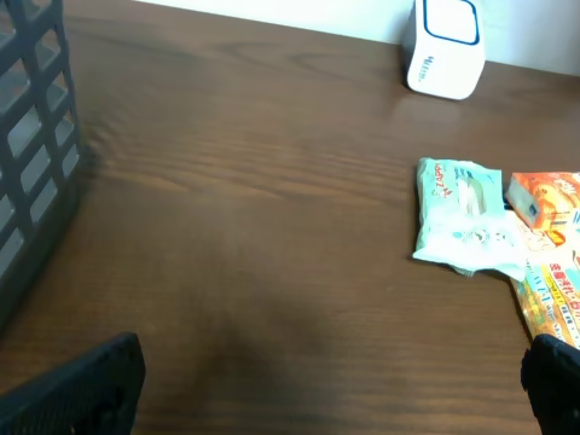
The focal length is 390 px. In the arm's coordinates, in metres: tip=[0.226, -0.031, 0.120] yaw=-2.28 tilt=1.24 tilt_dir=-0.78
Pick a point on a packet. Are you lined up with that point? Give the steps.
Packet: at (467, 239)
Where the gripper would land if lowered vertically: below the picture
Offset right in the picture ~ 0.126 m
Offset up in the picture ~ 0.153 m
Picture right, in the arm's axes = (cos(yaw), sin(yaw)) = (cos(-2.28), sin(-2.28)) = (-0.651, -0.759)
Picture up, in the arm's axes = (-sin(yaw), cos(yaw)) = (0.759, -0.651)
Move = offset right * picture right + offset up * picture up = 0.126 * (-0.651, -0.759) + 0.153 * (0.759, -0.651) = (0.034, -0.195) m
Target = tip + move = (0.226, -0.031) + (0.034, -0.195) = (0.260, -0.226) m
Distance to move = sqrt(0.034**2 + (-0.195)**2) = 0.198 m
Lined up (within 0.02 m)? 0.198 >= 0.02, so no
